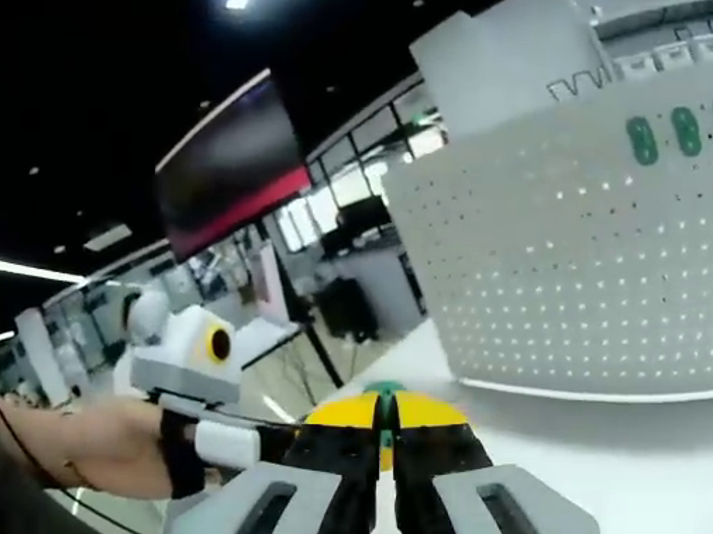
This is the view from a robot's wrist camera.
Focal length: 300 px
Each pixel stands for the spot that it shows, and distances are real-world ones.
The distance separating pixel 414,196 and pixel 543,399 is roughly 35.1 cm.
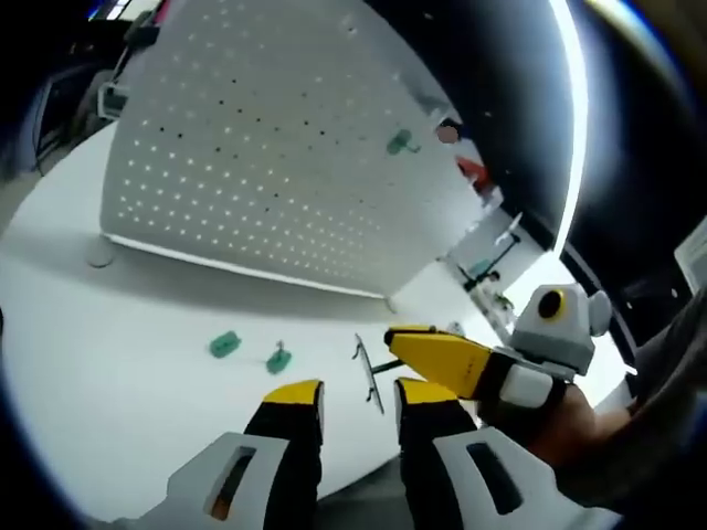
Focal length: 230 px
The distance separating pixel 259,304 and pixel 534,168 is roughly 393.3 cm.
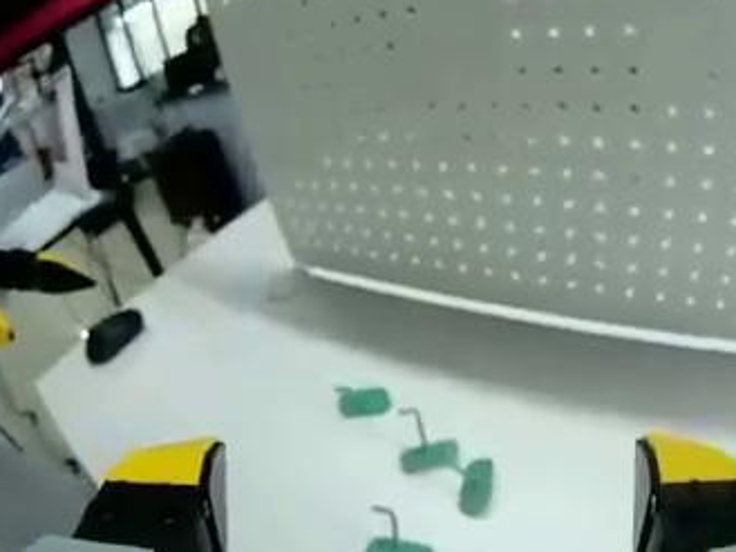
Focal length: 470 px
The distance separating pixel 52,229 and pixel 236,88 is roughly 53.1 cm.
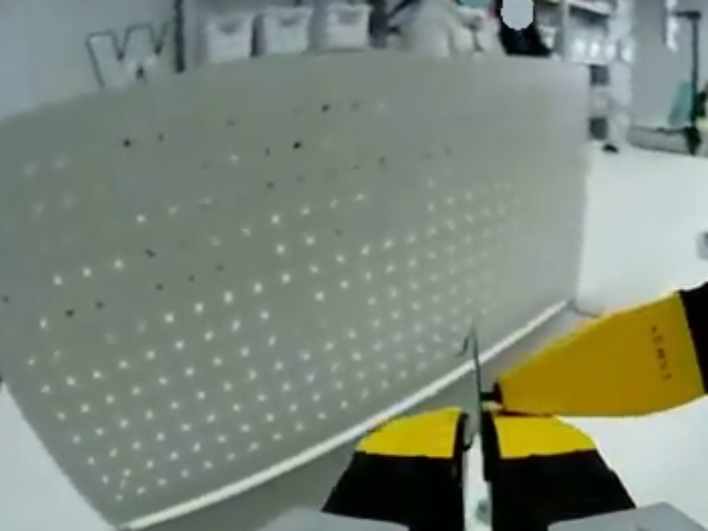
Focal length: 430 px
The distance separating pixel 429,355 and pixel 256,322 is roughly 21.3 cm.
